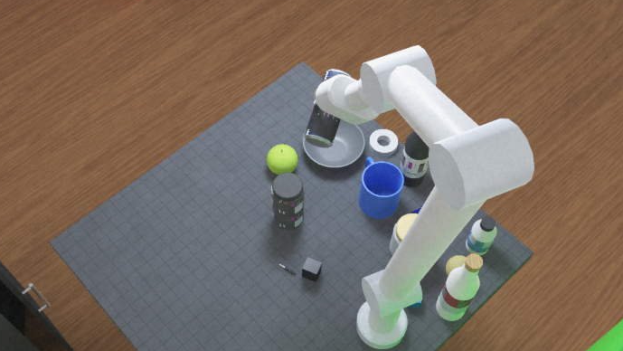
Q: Depth estimate for point x=368, y=308, please.
(A) 4.8 meters (B) 2.6 meters (C) 9.0 meters (D) 1.4 meters
A: D
Q: Out of point x=310, y=83 and the jar seen at x=287, y=201, which one is the farther away?
(A) point x=310, y=83 (B) the jar seen at x=287, y=201
A: A
Q: Please tell me the depth of the bottle seen at x=481, y=235 as seen from the camera.
(A) 1.0 meters (B) 1.4 meters
A: B
Q: Could you estimate how far the mug seen at x=380, y=184 is from the camera?
(A) 1.6 meters (B) 3.0 meters
A: A
Q: Give me the depth of point x=459, y=308.
(A) 2.0 meters (B) 1.4 meters (C) 3.0 meters (D) 4.4 meters
A: B
Q: How far back from point x=427, y=163 is point x=252, y=35 along the optical axis?
(A) 0.9 meters (B) 1.4 meters
A: B
Q: Give me the depth of point x=467, y=335.
(A) 2.2 meters (B) 1.5 meters
A: A
